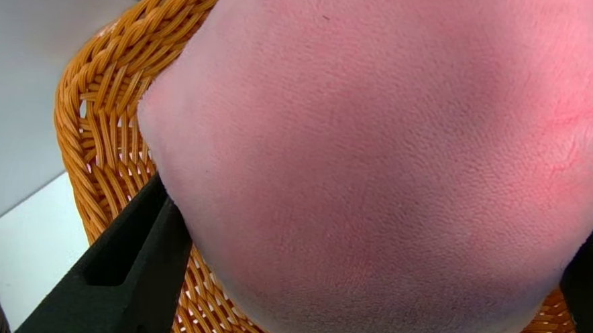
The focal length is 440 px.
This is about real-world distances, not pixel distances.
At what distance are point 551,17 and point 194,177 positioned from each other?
0.206ft

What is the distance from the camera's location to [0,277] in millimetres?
400

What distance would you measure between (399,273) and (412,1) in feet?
0.139

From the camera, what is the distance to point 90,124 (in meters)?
0.225

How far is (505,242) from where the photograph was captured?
0.217 ft

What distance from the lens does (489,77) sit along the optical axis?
0.061 meters

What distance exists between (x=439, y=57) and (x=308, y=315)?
0.050 metres

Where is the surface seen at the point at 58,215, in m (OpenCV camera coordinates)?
(-0.192, 0.040, 0.364)

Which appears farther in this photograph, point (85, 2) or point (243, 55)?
point (85, 2)

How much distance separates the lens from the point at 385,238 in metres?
0.069

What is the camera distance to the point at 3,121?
10.01 inches

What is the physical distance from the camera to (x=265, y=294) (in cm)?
8.1

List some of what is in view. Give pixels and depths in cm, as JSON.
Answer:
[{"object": "undented peach", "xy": [390, 149], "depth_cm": 6.5}]

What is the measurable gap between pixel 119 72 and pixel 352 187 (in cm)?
18.6

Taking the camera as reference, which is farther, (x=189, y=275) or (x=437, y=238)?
(x=189, y=275)

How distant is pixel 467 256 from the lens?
6.7cm

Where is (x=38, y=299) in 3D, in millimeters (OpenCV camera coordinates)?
(-215, 112, 377)

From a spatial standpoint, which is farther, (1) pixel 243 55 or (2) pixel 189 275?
(2) pixel 189 275
